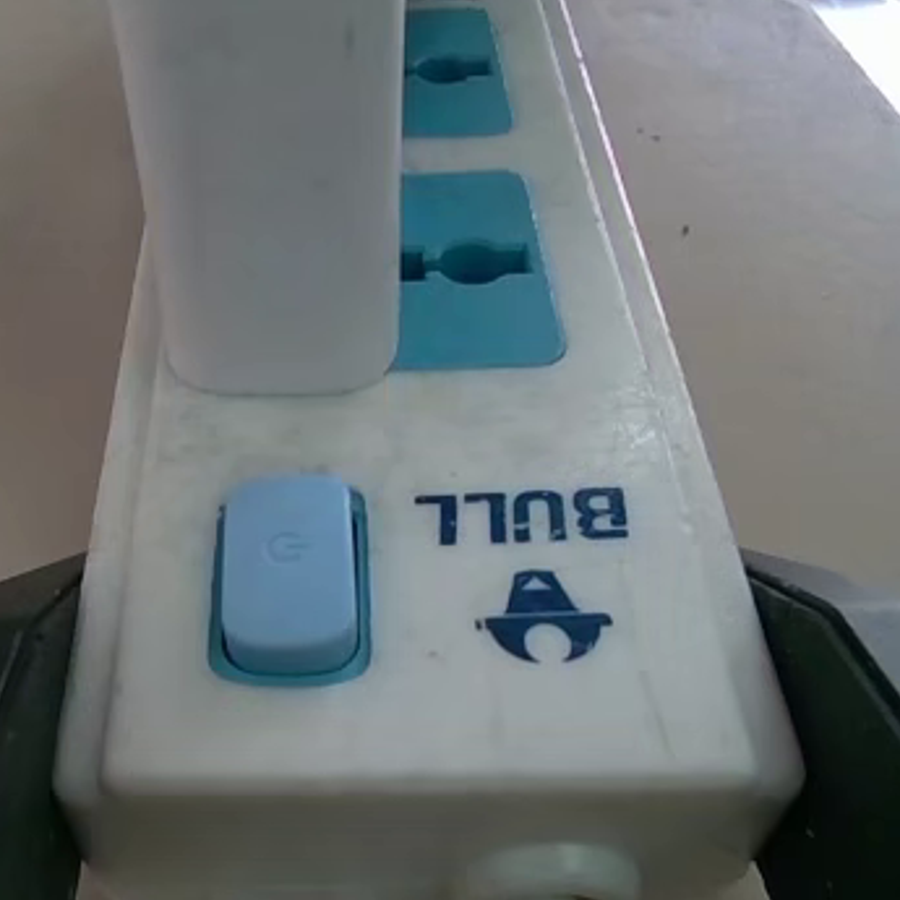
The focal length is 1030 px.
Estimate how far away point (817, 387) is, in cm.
14.9
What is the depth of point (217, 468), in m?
0.098
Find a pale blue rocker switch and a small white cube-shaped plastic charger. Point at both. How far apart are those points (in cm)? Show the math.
Pale blue rocker switch: at (288, 572), depth ~ 8.5 cm
Small white cube-shaped plastic charger: at (251, 142), depth ~ 8.5 cm
Offset across the image ~ 3.6 cm
Depth offset = 8.5 - 8.5 = 0.0 cm
Distance = sqrt(offset across the image**2 + depth offset**2) = sqrt(3.6**2 + 0.0**2) = 3.6 cm
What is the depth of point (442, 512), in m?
0.093
